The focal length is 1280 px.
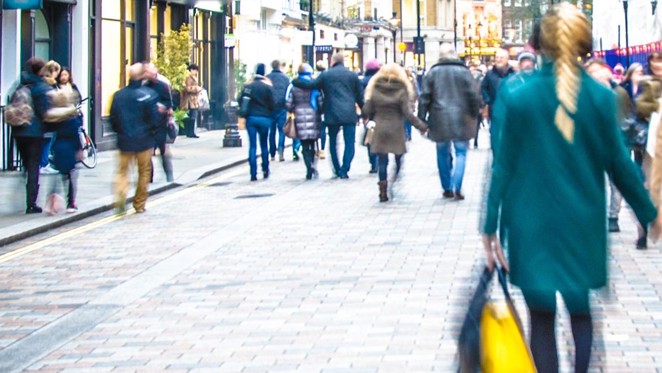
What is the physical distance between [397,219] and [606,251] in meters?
9.19

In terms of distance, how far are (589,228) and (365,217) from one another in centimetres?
960

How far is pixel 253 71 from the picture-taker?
45039mm

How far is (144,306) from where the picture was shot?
9.03 metres

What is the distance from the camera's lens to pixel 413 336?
7.57 meters

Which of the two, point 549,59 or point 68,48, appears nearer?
point 549,59

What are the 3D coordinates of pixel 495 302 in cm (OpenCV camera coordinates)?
(66, 47, 512)

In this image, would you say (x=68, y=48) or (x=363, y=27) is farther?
(x=363, y=27)

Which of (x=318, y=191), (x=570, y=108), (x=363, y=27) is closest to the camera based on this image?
(x=570, y=108)

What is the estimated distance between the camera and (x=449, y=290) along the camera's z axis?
925 centimetres

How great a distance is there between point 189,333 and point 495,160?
345cm

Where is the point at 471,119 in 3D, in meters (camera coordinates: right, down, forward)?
(1.72, -0.83, 15.68)

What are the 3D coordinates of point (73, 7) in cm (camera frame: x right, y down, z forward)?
(-523, -364, 2646)

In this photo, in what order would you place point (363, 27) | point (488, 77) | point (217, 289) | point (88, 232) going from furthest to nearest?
1. point (363, 27)
2. point (488, 77)
3. point (88, 232)
4. point (217, 289)

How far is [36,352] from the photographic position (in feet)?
24.7

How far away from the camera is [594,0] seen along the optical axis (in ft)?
149

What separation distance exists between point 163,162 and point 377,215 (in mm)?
5181

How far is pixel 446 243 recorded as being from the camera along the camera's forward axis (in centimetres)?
1194

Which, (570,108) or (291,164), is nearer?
(570,108)

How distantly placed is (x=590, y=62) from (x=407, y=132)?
59.2ft

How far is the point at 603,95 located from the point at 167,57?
84.4 ft

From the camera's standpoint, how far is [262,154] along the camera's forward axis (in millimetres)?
20489

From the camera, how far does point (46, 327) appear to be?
8352mm
